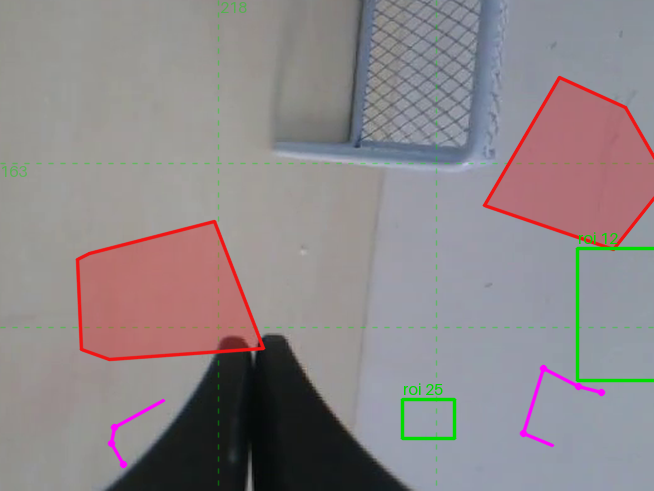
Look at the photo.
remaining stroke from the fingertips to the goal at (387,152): 0.206 meters.
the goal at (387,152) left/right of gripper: Right.
